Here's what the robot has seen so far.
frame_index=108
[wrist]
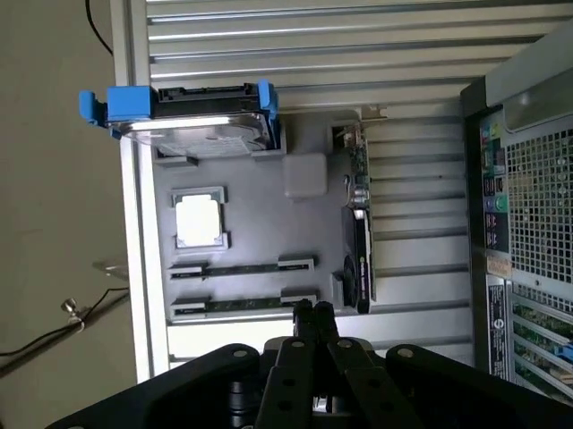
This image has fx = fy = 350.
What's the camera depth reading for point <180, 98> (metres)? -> 0.215 m.
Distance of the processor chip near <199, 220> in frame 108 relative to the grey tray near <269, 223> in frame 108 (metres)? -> approx 0.070 m
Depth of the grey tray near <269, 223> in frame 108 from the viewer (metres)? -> Estimated at 0.363 m.
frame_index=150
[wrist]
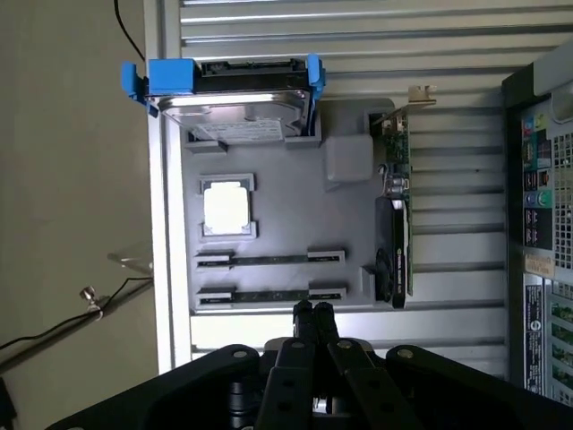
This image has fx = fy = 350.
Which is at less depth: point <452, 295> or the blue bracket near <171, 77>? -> Pretty sure it's the blue bracket near <171, 77>.
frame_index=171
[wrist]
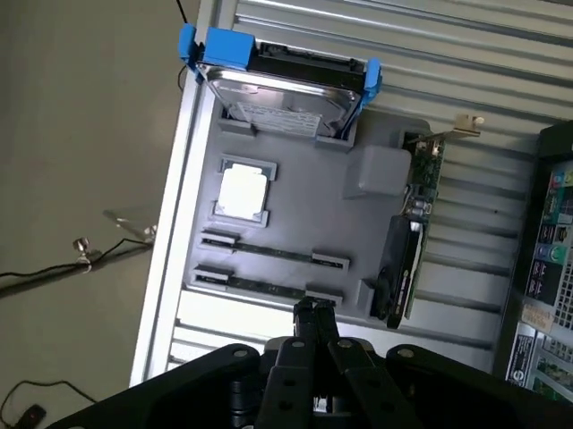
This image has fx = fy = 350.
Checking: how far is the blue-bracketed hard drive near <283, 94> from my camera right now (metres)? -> Approximately 0.217 m.
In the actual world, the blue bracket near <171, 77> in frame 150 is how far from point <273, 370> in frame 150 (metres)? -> Around 0.175 m.
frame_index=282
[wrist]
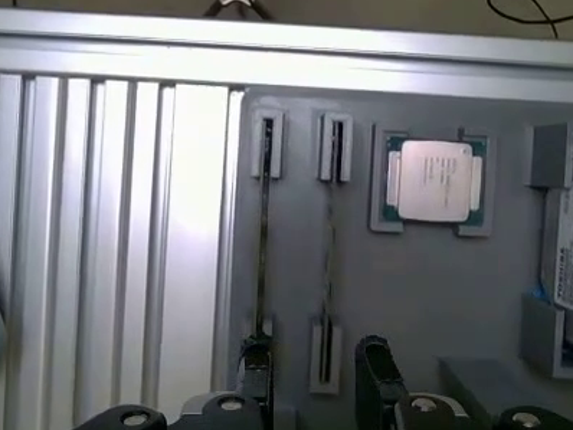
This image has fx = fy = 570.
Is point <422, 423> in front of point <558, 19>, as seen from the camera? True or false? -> True
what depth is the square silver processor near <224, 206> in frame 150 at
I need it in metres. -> About 0.342 m from the camera.
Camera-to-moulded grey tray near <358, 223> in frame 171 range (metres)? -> The moulded grey tray near <358, 223> in frame 171 sits about 0.348 m away.
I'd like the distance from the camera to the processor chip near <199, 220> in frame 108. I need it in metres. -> About 0.350 m from the camera.
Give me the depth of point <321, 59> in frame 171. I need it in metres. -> Around 0.203 m.
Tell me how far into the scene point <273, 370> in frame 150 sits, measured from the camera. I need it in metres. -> That's 0.091 m.
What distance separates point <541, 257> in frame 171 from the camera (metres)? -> It's roughly 0.328 m from the lens.
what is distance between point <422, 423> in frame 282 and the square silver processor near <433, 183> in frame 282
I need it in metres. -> roughly 0.210 m
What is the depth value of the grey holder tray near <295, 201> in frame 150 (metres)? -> Its depth is about 0.352 m.
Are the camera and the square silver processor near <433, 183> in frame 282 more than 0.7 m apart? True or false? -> False
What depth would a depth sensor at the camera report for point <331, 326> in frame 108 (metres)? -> About 0.138 m.
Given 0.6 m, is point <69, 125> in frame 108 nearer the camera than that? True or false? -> False
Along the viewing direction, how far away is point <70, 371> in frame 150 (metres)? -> Approximately 1.263 m.
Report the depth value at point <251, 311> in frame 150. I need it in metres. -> Approximately 0.370 m.
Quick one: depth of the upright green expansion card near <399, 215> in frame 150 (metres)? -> That's 0.278 m.
